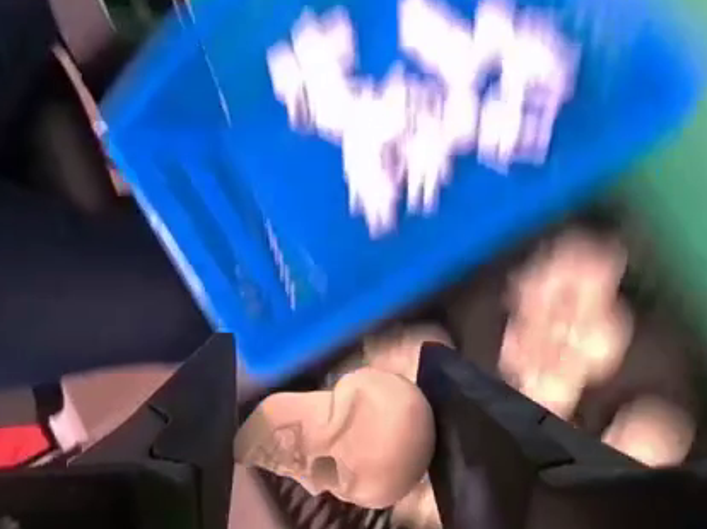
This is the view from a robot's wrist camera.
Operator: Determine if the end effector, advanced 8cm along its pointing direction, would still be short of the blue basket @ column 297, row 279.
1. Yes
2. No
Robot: 1
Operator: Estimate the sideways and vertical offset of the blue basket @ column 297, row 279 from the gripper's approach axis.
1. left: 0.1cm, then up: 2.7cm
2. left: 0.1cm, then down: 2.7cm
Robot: 2
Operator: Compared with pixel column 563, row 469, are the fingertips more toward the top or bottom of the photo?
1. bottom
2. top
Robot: 2
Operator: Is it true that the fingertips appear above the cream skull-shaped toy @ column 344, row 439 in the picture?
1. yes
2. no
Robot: 1
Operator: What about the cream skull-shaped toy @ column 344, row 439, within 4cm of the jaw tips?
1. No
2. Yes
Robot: 2
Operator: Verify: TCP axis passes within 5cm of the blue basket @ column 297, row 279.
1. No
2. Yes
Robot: 2
